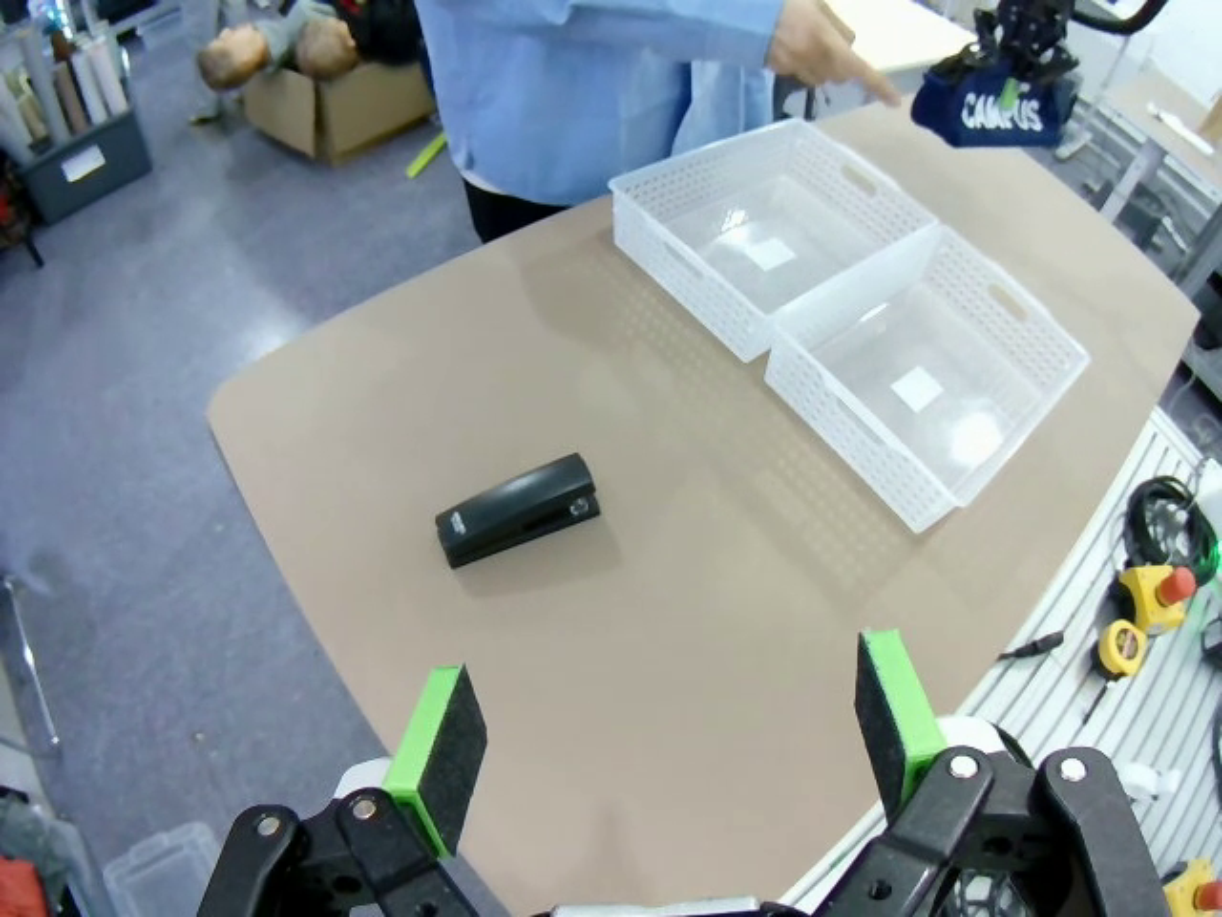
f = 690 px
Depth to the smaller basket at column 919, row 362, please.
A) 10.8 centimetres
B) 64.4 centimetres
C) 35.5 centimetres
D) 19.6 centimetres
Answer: B
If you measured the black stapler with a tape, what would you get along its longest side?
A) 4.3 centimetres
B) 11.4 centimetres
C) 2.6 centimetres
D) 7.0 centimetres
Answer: B
